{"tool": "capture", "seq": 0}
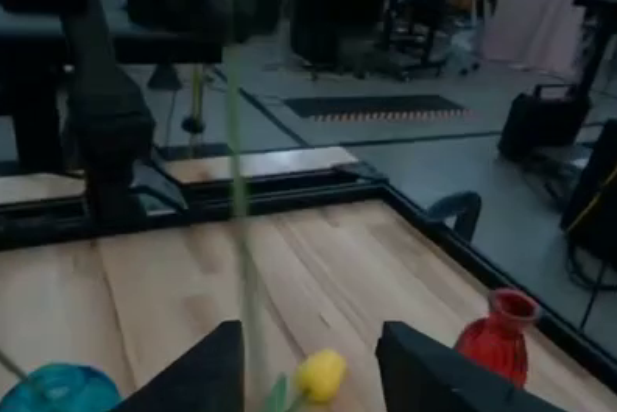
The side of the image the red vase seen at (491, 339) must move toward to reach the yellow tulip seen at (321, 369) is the left.
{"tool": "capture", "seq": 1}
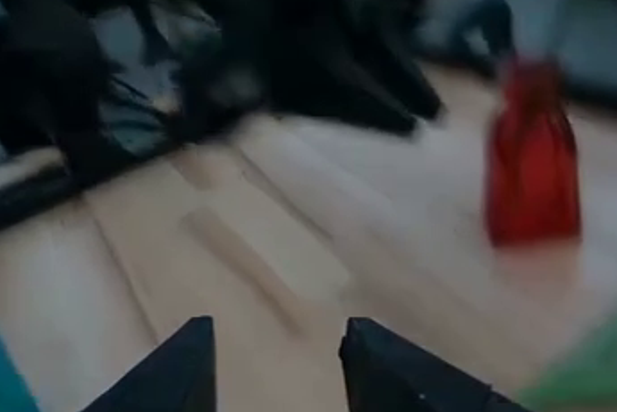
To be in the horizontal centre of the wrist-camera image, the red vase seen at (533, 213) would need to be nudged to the left.
